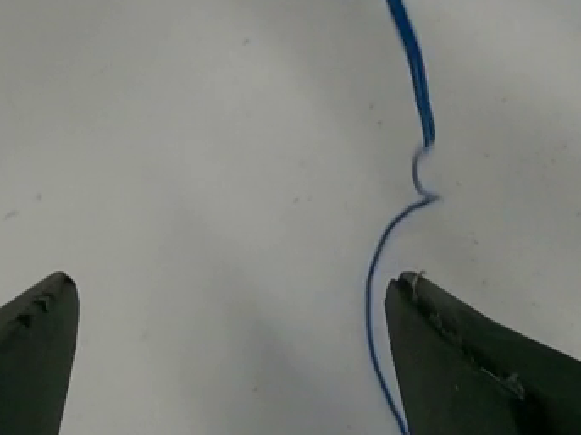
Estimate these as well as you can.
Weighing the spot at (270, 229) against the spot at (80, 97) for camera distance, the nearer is the spot at (270, 229).
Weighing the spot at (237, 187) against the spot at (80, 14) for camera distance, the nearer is the spot at (237, 187).
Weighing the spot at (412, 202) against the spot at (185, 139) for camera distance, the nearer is the spot at (412, 202).
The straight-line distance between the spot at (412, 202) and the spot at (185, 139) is 13.0 centimeters.
